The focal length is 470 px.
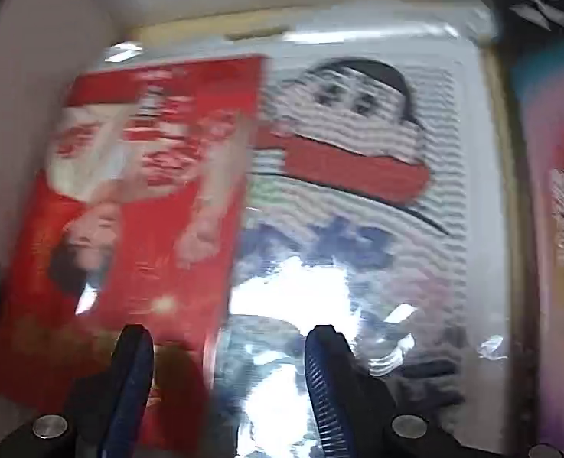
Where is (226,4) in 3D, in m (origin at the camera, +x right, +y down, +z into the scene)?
(-0.025, -0.109, 0.210)

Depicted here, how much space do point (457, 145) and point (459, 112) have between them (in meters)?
0.014

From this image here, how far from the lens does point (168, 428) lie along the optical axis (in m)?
0.137

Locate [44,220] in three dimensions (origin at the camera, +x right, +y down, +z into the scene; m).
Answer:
(-0.090, -0.003, 0.165)

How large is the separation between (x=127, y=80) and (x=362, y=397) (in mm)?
155

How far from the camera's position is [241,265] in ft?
0.489

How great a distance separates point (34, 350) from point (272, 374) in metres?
0.084

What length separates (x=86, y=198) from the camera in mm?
165

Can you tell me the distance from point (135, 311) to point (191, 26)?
14.3cm

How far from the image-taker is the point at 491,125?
15.5 centimetres

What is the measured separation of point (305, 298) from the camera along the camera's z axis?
0.144m

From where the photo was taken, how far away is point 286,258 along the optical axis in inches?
5.85

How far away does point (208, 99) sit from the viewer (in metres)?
0.172

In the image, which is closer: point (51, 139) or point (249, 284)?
point (249, 284)

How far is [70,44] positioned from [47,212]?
8.2cm

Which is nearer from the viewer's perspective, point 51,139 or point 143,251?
point 143,251

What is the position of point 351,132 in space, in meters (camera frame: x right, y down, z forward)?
(0.024, -0.033, 0.160)

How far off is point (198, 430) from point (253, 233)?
0.065m

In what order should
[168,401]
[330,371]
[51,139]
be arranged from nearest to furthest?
[330,371]
[168,401]
[51,139]

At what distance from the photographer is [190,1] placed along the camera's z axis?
0.209m

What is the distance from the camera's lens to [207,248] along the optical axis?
15.2cm

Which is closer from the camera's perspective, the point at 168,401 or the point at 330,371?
the point at 330,371

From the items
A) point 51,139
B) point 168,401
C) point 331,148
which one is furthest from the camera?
point 51,139
